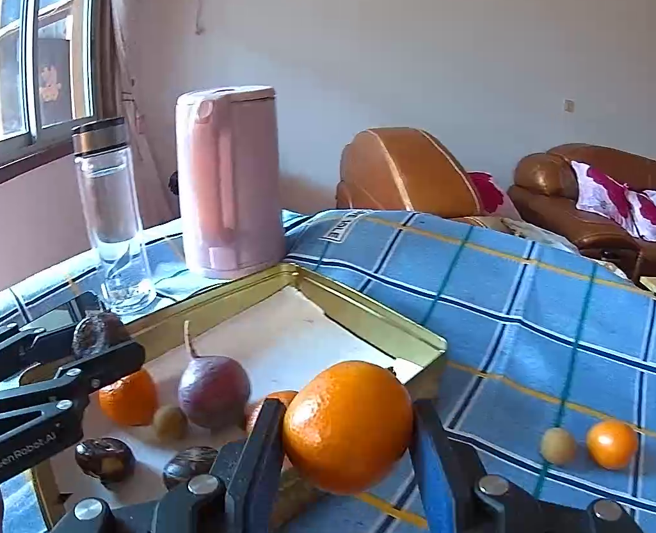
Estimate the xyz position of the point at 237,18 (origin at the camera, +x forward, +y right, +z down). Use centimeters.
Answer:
(207.8, -57.5, -157.9)

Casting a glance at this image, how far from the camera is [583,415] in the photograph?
0.836ft

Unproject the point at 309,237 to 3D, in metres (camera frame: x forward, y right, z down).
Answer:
(0.529, -0.025, -0.040)

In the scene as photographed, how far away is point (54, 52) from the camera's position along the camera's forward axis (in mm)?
1515

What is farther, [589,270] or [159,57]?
[159,57]

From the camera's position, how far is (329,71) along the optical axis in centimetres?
226.0

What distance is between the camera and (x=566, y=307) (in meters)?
0.346

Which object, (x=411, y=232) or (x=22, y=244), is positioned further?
(x=22, y=244)

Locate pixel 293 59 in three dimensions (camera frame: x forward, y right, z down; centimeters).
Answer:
(221.9, -22.5, -130.6)

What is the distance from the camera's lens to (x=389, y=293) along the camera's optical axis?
0.421m

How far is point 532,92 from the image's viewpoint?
2.277 metres

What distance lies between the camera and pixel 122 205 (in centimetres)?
37.7

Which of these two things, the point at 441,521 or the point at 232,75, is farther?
the point at 232,75

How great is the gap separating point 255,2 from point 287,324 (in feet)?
8.005

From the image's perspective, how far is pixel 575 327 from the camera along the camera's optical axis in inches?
13.01

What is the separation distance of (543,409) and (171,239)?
1.689 ft

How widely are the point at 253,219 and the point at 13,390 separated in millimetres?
355

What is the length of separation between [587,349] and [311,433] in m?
0.338

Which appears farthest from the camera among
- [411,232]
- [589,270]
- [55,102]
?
[55,102]

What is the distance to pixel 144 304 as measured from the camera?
424 millimetres

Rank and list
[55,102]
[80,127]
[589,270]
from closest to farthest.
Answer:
1. [80,127]
2. [589,270]
3. [55,102]

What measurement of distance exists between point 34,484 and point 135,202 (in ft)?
1.012

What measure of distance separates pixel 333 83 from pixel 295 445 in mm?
2510
